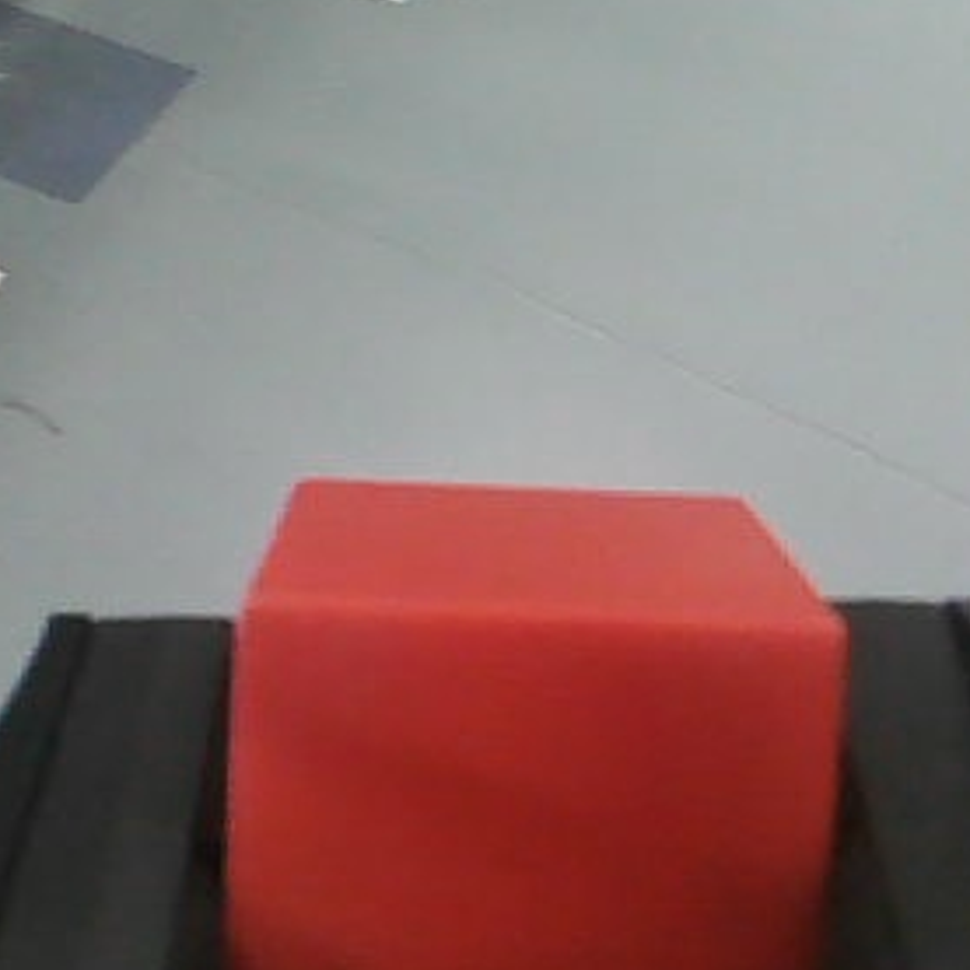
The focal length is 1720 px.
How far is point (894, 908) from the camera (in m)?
0.097
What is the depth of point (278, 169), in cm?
159.2
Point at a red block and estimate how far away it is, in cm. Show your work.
Position in the image: (541, 716)
Opposite edges: (233, 817), (831, 836)
Size in pixels = √((831 − 233)² + (836 − 817)²) = 598 px
True size ≈ 3.4 cm
Depth = focal length × true size ÷ size in pixels = 1720 × 3.4 ÷ 598 = 9.8 cm
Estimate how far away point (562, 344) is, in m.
1.411
